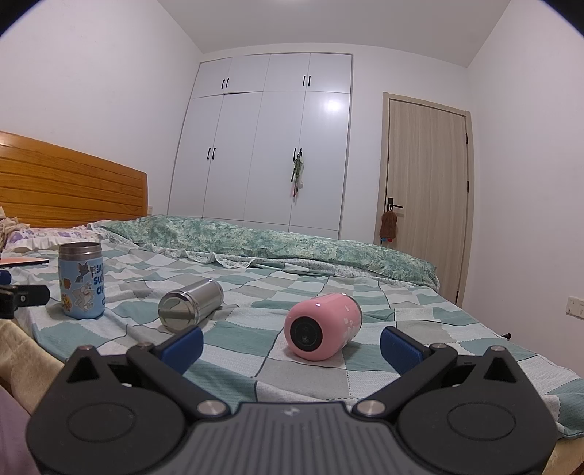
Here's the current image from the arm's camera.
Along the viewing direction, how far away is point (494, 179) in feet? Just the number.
5.7
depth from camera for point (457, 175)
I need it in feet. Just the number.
6.8
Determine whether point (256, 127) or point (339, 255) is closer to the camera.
point (339, 255)
